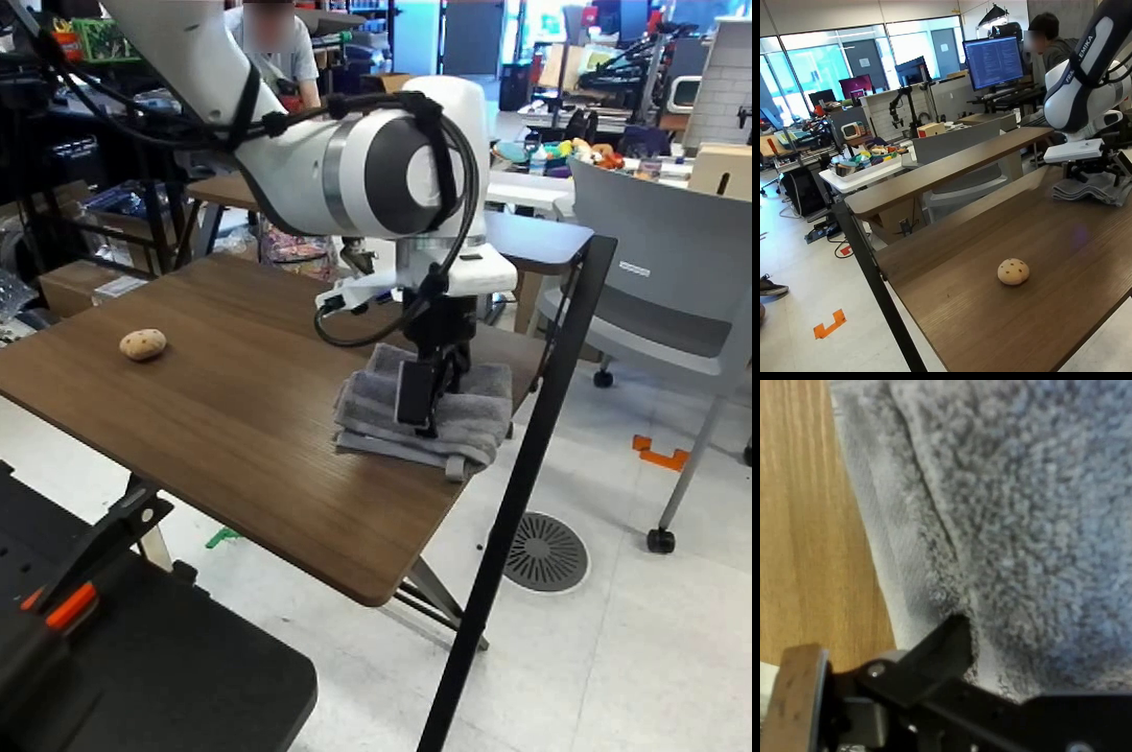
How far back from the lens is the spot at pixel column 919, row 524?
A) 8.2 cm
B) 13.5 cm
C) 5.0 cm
B
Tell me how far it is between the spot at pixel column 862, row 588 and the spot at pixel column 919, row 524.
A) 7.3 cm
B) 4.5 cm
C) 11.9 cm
B
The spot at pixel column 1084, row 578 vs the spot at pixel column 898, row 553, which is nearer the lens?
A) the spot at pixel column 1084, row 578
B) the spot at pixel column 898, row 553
A
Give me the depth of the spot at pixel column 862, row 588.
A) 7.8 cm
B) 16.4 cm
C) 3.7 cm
B
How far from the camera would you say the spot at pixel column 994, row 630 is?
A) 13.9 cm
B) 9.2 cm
A
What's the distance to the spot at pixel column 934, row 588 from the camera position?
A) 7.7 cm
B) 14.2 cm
B
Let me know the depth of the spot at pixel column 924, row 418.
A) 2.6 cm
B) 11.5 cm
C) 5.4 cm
B
